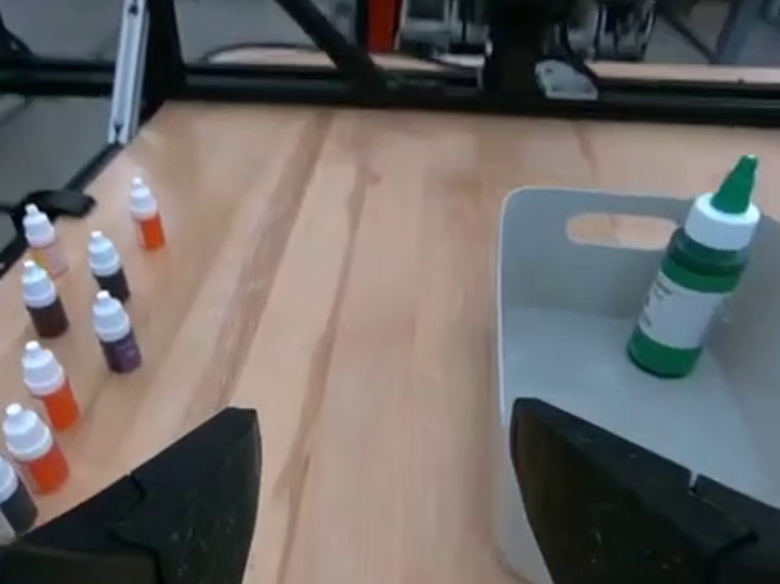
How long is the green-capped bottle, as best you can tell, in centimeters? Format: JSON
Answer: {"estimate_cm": 11.6}
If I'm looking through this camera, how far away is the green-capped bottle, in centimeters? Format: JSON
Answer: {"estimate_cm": 28.8}
